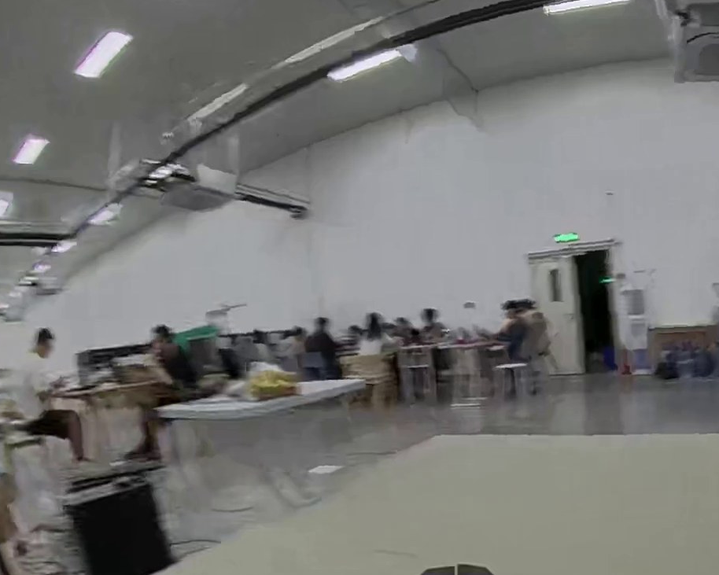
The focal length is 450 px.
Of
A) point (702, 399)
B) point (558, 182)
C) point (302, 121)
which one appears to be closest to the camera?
point (702, 399)

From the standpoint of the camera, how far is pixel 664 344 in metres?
5.52

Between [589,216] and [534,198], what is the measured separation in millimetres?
990

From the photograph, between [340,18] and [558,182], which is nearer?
[340,18]

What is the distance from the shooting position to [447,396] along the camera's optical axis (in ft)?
18.84

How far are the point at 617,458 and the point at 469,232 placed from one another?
23.099ft

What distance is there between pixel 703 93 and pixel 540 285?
4.39 meters

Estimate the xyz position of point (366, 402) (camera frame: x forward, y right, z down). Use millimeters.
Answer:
(6131, 84, 1596)

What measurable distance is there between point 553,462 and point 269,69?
668.9 cm

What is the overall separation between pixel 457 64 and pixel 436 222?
288.5cm

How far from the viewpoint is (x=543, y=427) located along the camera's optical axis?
3.56 metres

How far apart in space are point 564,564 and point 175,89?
25.173 ft

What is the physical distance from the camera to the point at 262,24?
538.9 cm

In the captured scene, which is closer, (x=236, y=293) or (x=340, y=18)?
(x=340, y=18)

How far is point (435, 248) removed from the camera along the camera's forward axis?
26.775 ft

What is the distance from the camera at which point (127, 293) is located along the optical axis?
32.013ft

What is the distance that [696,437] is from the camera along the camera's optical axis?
1033 mm

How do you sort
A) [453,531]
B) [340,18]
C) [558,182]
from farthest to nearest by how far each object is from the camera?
[558,182], [340,18], [453,531]

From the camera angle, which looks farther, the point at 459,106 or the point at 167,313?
the point at 167,313

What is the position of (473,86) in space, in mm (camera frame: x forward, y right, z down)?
(7629, 1916, -3751)

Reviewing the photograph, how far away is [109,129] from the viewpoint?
7.09 meters

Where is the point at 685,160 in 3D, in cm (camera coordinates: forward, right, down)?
(562.0, 489.8, -224.9)

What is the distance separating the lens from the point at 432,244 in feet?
26.93
